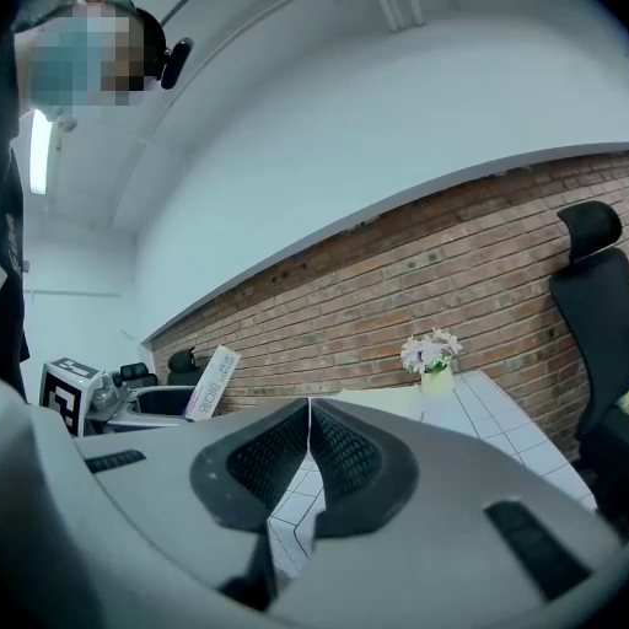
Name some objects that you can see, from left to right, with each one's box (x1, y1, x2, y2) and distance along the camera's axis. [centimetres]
1. black office chair: [167, 349, 205, 386], 126.6 cm
2. white box: [183, 345, 240, 420], 17.8 cm
3. white flower pot: [421, 365, 455, 398], 48.9 cm

